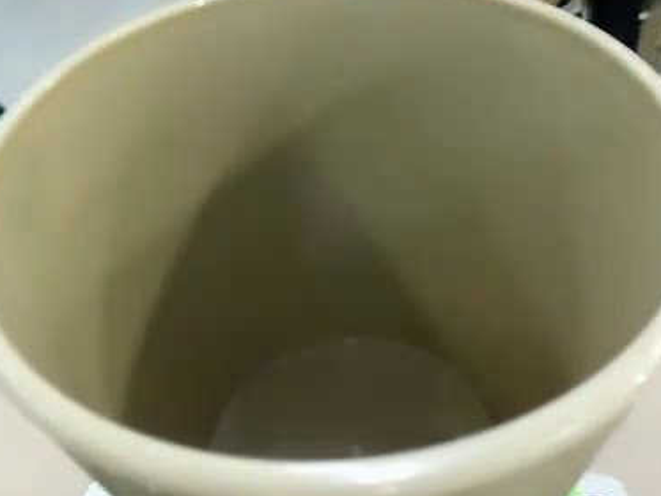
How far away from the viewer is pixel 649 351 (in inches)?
2.02

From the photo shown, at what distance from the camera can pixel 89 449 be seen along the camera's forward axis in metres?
0.050

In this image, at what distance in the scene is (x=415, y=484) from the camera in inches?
1.83

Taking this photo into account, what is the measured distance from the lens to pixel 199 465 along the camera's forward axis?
4.8 cm

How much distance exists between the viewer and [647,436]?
0.442 m

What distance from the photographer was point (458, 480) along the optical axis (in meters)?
0.047

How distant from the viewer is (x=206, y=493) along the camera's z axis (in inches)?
1.88

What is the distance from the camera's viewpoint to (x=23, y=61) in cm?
249.3

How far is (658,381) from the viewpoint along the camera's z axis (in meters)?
0.477
